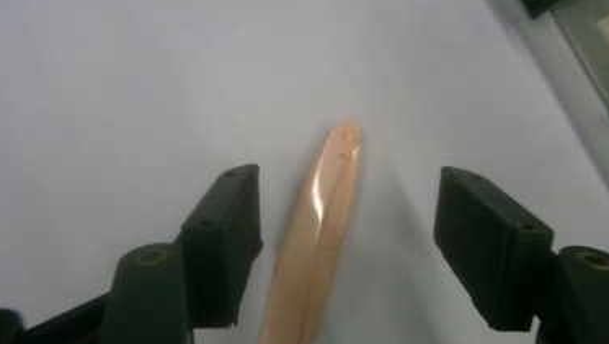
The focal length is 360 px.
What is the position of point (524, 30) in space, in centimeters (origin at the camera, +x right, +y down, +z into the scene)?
(8.5, -5.5, 13.2)

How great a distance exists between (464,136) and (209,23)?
10.1 centimetres

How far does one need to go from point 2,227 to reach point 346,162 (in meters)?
0.113

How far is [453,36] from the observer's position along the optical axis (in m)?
0.131

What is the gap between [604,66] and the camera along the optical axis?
124 millimetres

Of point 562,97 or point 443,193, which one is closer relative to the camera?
point 443,193

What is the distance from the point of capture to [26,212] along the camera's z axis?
118mm

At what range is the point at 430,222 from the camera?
120 millimetres

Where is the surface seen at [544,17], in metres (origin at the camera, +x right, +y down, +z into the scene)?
(0.093, -0.060, 0.132)

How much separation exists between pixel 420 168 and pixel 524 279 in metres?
0.060

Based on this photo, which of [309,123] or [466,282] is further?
[309,123]

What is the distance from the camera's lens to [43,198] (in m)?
0.119

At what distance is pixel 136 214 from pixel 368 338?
0.085 m

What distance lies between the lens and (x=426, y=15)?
5.19 inches

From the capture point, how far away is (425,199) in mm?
121

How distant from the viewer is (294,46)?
5.08 inches

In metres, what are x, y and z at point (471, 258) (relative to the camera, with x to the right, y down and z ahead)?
(0.037, 0.019, 0.079)

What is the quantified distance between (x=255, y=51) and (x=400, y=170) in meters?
0.067

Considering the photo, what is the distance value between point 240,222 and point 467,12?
0.119 meters

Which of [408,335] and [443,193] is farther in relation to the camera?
[408,335]

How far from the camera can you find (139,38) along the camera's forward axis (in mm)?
128
